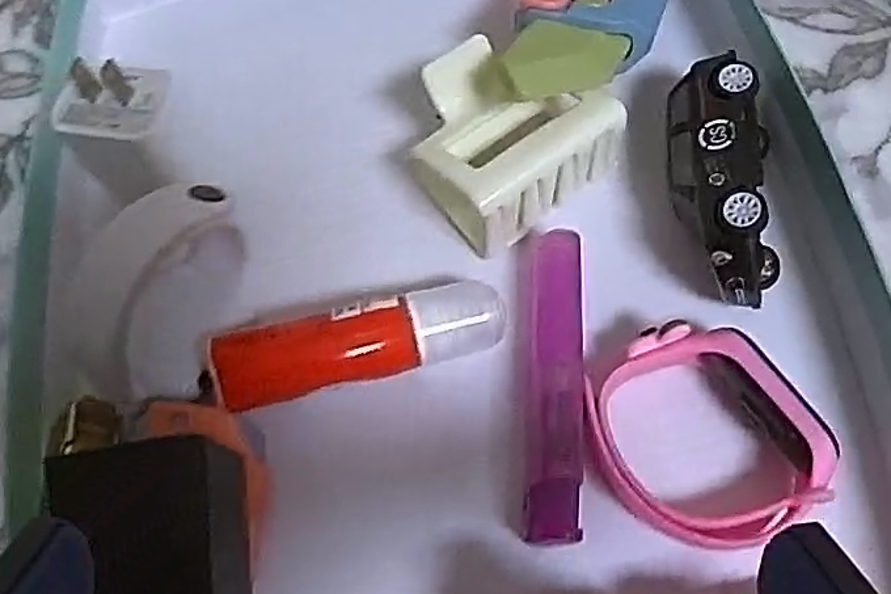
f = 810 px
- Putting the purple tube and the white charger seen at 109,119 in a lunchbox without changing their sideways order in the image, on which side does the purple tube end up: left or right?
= right
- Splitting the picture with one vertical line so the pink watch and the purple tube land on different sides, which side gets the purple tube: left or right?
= left
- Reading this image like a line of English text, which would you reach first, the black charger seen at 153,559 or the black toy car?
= the black charger
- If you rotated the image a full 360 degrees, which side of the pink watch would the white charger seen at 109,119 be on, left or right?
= left
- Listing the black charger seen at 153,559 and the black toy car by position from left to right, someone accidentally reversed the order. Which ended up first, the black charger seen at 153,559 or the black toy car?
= the black toy car
